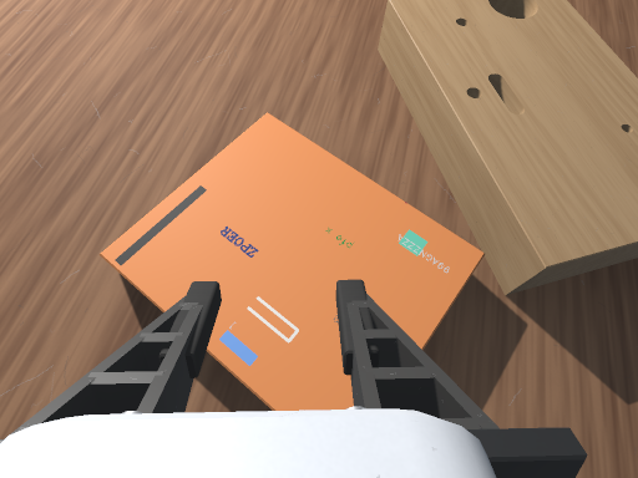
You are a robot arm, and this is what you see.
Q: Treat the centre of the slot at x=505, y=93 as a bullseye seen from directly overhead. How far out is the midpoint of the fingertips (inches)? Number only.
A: 7
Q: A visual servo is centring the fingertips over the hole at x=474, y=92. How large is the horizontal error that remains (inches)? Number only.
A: 6
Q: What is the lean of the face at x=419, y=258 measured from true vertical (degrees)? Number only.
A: 90
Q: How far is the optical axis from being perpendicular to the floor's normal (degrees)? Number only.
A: 63
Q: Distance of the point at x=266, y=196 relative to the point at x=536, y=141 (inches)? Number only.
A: 5
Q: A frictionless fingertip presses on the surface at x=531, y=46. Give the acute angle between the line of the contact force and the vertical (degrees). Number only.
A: 0
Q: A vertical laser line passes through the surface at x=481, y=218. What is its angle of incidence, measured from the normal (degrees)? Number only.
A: 90
